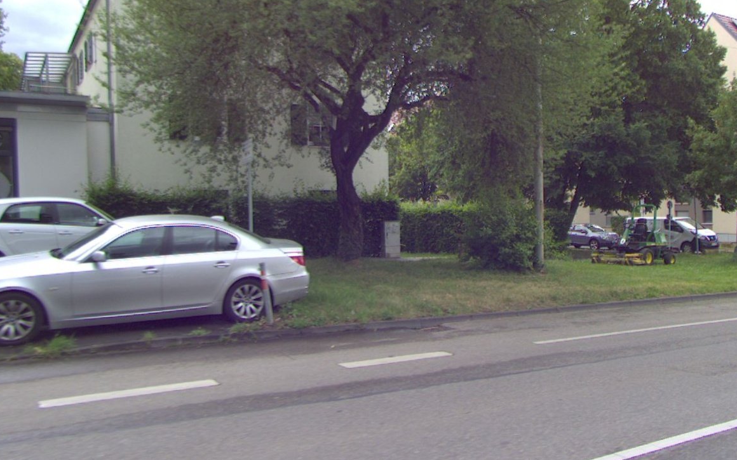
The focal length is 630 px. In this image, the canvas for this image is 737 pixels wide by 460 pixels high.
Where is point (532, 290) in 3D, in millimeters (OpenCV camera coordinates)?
(3161, 1133, 11910)

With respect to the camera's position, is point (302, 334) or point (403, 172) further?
point (403, 172)

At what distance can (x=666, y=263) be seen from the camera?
709 inches

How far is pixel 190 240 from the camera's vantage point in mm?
10013

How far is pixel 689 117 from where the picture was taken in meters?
21.8

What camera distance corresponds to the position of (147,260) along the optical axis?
27.4 ft

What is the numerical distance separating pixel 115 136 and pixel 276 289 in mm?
11586

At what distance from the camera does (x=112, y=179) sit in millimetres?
17149

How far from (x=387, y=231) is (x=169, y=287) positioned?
43.3ft

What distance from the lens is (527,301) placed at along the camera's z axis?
11.2 metres

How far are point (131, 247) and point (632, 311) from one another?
8.39 meters

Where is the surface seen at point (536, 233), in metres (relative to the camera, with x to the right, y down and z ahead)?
(4.16, 0.07, 15.28)

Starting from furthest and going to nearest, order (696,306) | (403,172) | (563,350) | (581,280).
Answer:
(403,172) → (581,280) → (696,306) → (563,350)

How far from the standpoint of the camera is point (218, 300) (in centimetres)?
885

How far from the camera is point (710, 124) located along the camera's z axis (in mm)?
25197

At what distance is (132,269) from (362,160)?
49.3ft

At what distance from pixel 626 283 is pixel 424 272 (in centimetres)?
437

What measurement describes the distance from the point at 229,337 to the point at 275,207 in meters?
11.4

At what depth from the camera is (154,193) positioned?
702 inches

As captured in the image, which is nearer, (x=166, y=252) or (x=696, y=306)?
(x=166, y=252)

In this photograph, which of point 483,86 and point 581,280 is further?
point 581,280

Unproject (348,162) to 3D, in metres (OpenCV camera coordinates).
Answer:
(-0.47, -1.56, 15.15)

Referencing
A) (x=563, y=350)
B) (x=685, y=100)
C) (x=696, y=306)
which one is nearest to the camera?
(x=563, y=350)
